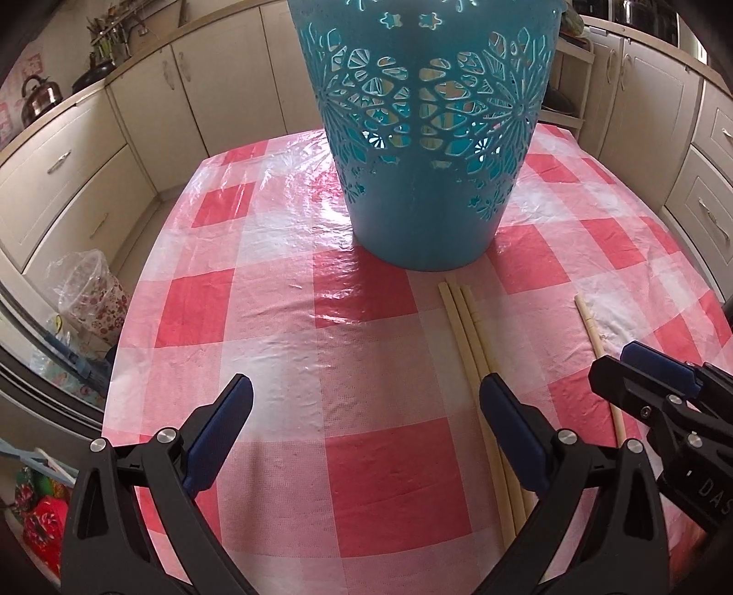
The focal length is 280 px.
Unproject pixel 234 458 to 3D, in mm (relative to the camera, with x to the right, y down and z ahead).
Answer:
(-60, 75, 105)

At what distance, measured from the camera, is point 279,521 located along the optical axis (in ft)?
0.287

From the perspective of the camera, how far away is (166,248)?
19.0 centimetres

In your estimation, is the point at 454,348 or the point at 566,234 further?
the point at 566,234

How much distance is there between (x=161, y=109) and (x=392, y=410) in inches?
52.05

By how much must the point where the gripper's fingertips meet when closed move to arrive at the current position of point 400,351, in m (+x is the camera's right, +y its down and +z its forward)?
(0.018, -0.009, 0.005)

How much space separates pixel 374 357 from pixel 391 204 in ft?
0.242

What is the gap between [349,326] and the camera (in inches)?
5.75

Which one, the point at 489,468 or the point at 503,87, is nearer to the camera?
the point at 503,87

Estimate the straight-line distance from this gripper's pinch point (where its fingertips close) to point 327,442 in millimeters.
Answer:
38

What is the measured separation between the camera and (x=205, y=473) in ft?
0.207

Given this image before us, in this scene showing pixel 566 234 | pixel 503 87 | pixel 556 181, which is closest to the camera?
pixel 503 87

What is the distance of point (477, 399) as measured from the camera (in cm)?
11.6

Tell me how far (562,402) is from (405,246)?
118mm

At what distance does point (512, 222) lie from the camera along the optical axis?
0.604 ft

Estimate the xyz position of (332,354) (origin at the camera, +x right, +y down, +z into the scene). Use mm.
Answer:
(-16, 28, 137)

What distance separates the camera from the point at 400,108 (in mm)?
84

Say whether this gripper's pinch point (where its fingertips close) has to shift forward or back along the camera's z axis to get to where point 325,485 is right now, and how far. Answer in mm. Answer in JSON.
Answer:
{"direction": "back", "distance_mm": 32}

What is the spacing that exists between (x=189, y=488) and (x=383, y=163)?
0.134 metres

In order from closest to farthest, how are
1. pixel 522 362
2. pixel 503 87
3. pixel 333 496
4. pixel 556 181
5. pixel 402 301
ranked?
pixel 503 87
pixel 333 496
pixel 522 362
pixel 402 301
pixel 556 181

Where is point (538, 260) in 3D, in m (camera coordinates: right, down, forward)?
(0.117, -0.025, 0.162)

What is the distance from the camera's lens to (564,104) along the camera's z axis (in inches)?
24.92

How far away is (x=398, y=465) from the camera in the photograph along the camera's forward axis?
4.04 inches

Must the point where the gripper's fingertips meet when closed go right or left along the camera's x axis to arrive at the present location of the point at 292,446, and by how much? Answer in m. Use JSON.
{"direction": "left", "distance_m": 0.031}

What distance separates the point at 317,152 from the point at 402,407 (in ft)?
0.844

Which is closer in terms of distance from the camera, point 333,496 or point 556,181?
point 333,496

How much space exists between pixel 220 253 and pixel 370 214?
0.384ft
